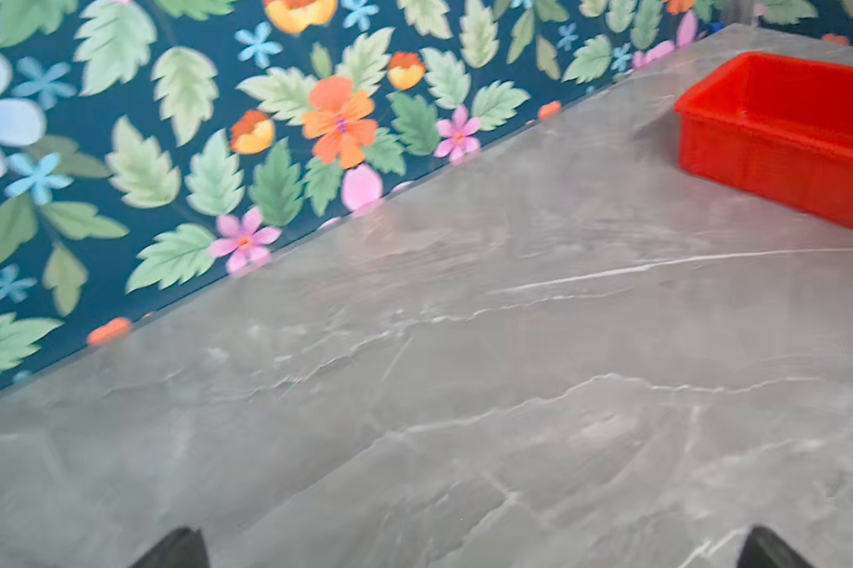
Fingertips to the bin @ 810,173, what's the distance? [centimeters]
41.0cm, roughly.
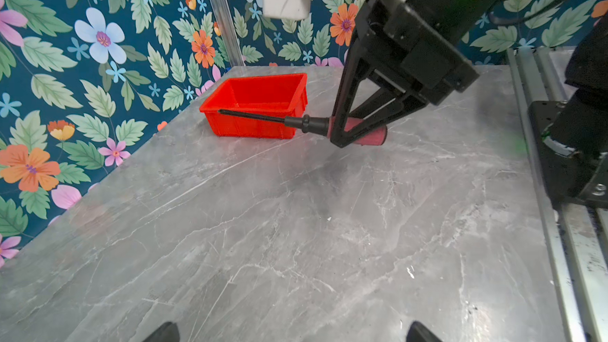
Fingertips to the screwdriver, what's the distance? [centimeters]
18.1cm, roughly.
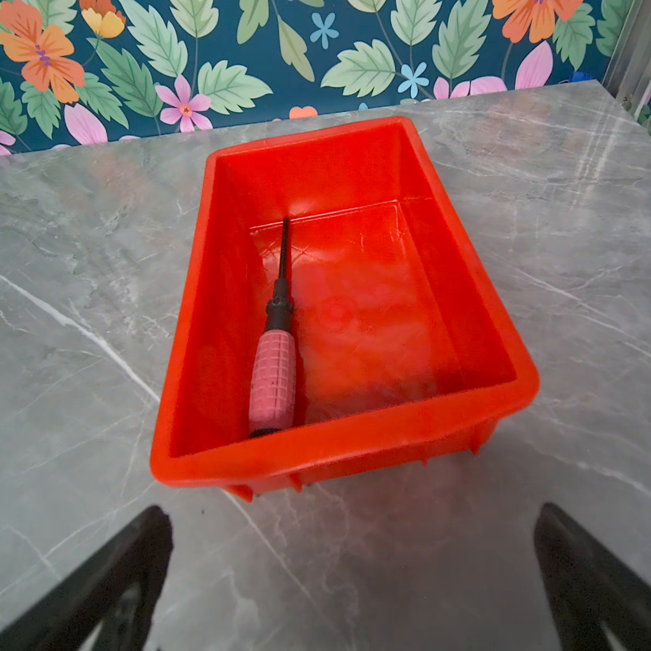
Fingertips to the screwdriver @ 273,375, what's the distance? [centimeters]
8.9cm, roughly.
